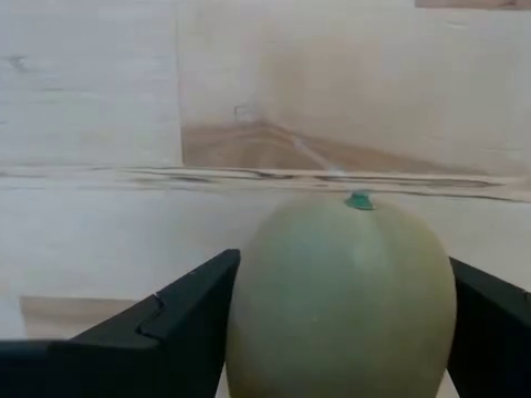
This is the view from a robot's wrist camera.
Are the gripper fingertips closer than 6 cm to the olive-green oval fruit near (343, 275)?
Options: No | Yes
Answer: Yes
